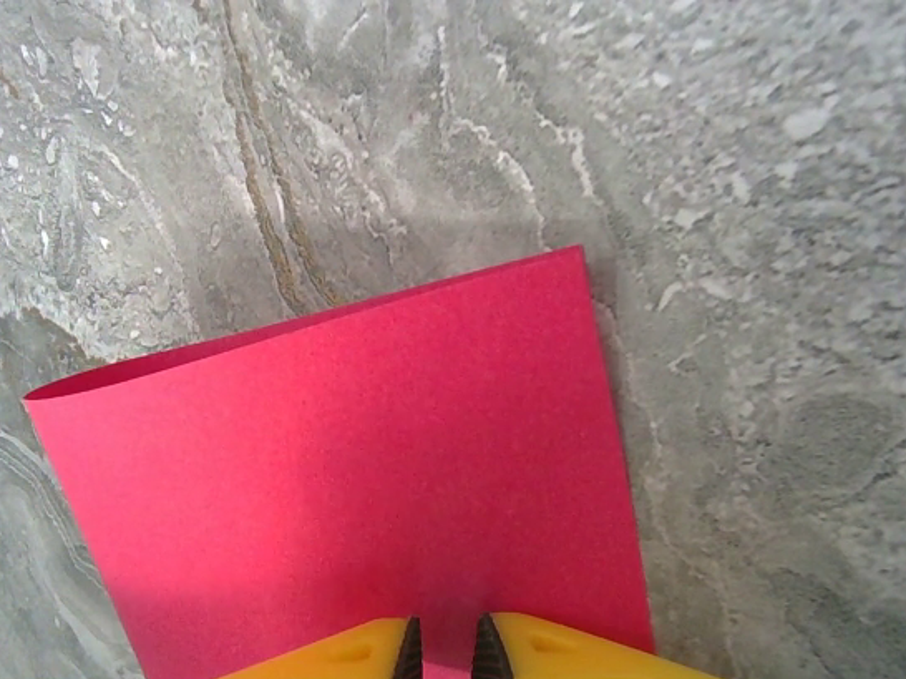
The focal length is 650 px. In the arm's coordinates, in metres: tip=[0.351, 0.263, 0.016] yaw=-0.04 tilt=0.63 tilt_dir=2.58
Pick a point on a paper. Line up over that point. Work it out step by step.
Paper: at (400, 455)
Spot straight below the gripper: (456, 644)
Offset right in the picture ≈ -0.002 m
Offset up in the picture ≈ 0.029 m
Picture right, in the arm's axes = (cos(yaw), sin(yaw)) = (cos(-0.04), sin(-0.04)) = (0.999, -0.040)
Picture up, in the arm's axes = (-sin(yaw), cos(yaw)) = (0.040, 0.999)
Move = offset right * picture right + offset up * picture up = -0.002 * (0.999, -0.040) + 0.029 * (0.040, 0.999) = (-0.001, 0.029) m
Goal = tip + move = (0.351, 0.263) + (-0.001, 0.029) = (0.350, 0.292) m
Length of the move = sqrt((-0.001)^2 + 0.029^2) = 0.029 m
Already lined up (within 0.02 m)? 0.029 >= 0.02, so no
